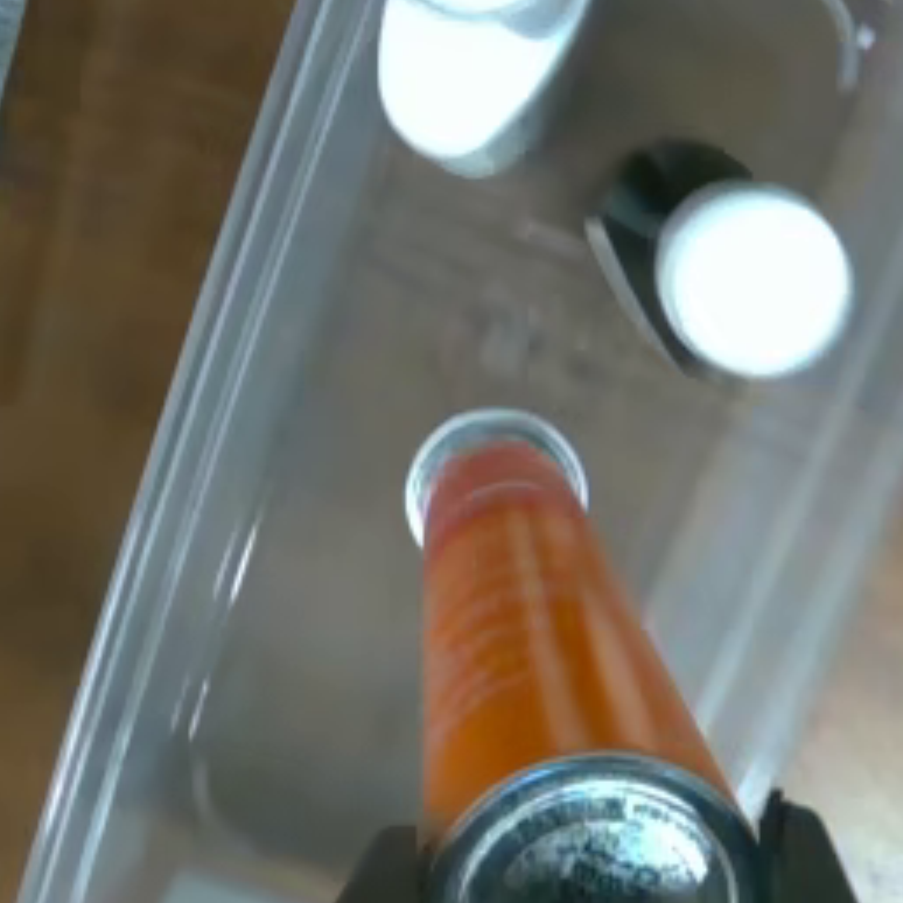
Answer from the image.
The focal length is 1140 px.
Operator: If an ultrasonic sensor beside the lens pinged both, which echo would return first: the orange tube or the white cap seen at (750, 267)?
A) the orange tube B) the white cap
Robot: A
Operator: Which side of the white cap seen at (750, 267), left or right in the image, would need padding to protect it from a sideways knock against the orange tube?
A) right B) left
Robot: B
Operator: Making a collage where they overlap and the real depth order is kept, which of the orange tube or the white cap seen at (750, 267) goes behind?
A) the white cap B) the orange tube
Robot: A
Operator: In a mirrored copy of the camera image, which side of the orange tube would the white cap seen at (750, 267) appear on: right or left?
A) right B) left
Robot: B
